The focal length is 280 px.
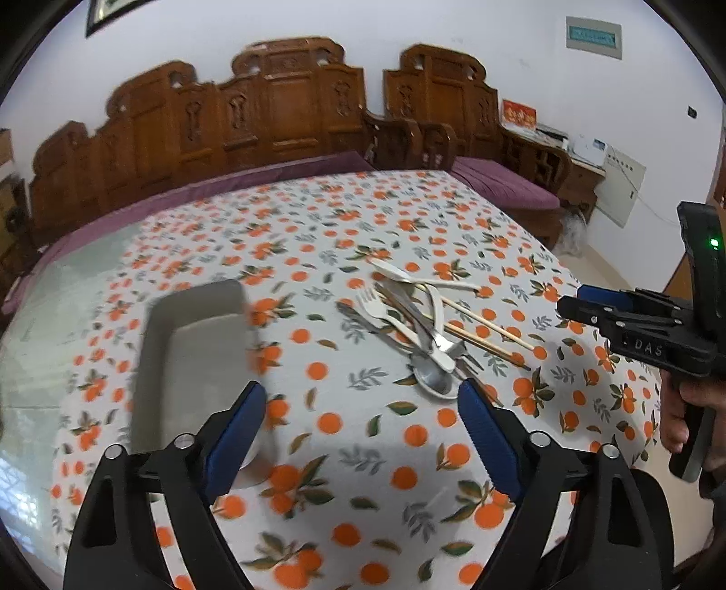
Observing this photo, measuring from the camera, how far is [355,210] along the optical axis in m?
0.514

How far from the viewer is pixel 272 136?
1.045 meters

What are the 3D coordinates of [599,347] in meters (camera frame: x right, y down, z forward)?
(0.337, 0.055, 0.288)

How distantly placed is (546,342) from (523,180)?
1.128 metres

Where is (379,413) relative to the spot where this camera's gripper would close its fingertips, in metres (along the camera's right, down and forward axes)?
(0.015, 0.060, 0.109)

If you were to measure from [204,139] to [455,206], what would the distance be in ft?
3.760

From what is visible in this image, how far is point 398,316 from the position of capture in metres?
0.325

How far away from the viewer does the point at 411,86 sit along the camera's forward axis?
105.5 centimetres

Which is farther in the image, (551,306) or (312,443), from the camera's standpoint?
(551,306)

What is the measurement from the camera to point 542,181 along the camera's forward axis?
3.484 feet

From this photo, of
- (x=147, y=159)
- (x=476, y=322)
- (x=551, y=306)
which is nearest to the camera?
(x=476, y=322)

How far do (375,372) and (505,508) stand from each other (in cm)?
18.4

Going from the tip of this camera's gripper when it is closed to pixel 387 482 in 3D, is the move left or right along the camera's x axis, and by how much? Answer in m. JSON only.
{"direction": "right", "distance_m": 0.021}

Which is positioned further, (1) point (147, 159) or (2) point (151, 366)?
(1) point (147, 159)

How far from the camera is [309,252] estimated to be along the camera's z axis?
0.411 meters

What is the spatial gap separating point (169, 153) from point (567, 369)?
5.080 feet

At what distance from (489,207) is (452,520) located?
612 mm

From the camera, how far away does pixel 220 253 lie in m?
0.412

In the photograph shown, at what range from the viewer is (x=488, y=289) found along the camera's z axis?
1.188ft

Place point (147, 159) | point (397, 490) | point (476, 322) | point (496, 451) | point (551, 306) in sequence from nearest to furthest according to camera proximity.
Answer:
point (496, 451)
point (397, 490)
point (476, 322)
point (551, 306)
point (147, 159)

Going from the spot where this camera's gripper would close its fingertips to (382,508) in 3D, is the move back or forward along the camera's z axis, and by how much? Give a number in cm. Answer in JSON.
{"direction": "forward", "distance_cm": 4.8}

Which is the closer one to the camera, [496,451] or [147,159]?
[496,451]

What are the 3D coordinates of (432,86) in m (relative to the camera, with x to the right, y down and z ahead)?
(0.359, -1.146, 1.064)

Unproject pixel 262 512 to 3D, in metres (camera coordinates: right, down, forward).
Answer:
(-0.081, 0.163, 0.170)

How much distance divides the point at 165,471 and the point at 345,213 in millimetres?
503

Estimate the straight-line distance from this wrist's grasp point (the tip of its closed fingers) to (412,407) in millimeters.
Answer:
135

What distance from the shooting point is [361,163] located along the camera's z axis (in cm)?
107.0
